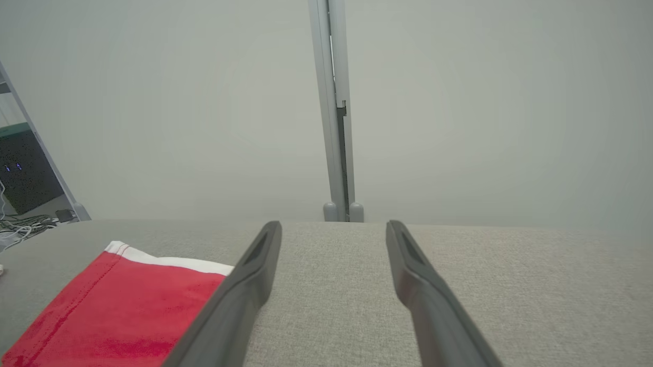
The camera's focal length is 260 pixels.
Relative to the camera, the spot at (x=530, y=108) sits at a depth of 523mm.
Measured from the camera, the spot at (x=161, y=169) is 813mm away.
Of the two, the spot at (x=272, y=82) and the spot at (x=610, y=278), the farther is the spot at (x=272, y=82).
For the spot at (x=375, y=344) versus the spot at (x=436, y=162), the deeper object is the spot at (x=436, y=162).
